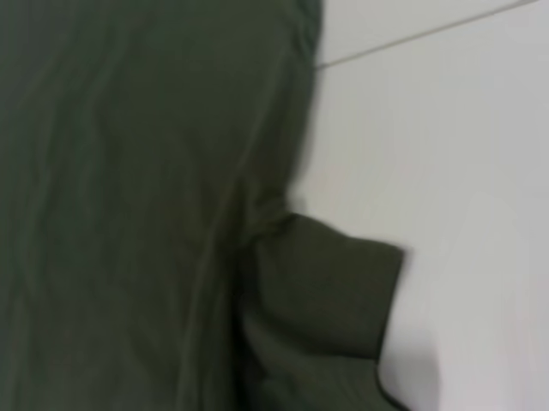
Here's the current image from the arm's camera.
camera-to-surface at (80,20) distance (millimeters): 554
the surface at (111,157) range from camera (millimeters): 430
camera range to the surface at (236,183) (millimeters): 362
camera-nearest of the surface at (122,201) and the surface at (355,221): surface at (355,221)
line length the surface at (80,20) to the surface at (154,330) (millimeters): 375
